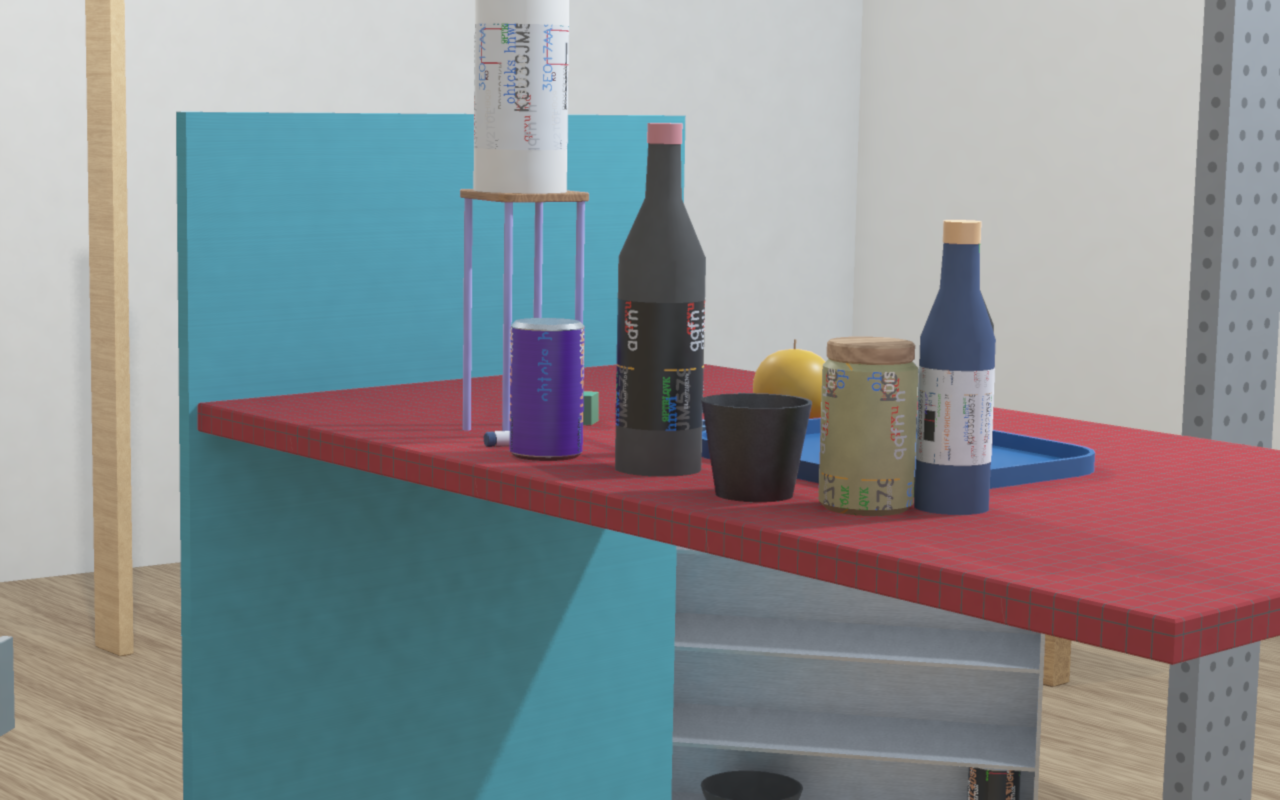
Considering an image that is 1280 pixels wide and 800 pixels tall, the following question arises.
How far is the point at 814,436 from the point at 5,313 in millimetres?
3527

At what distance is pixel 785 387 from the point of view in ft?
7.173

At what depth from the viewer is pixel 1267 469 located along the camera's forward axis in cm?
201.2

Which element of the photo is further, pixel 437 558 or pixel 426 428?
pixel 437 558

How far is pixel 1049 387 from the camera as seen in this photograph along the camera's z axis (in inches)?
237.92

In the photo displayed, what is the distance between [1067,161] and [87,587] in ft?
9.039

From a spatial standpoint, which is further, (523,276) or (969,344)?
(523,276)

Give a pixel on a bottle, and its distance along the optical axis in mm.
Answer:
[956, 384], 1752 mm

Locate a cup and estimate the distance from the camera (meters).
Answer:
(755,444), 1.790 meters

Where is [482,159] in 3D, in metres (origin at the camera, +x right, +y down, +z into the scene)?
(-0.147, -0.224, 2.077)

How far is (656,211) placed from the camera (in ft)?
6.241

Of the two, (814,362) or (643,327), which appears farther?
(814,362)

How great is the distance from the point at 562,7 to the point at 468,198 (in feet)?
0.655

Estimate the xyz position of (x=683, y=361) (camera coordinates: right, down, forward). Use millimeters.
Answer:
(37, -33, 1907)

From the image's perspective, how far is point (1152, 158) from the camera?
568.7cm

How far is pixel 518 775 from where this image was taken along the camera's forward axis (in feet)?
8.714

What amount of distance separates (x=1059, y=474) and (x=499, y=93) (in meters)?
0.616

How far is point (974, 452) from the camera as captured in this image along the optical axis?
69.36 inches

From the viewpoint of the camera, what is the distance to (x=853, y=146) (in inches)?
260.95
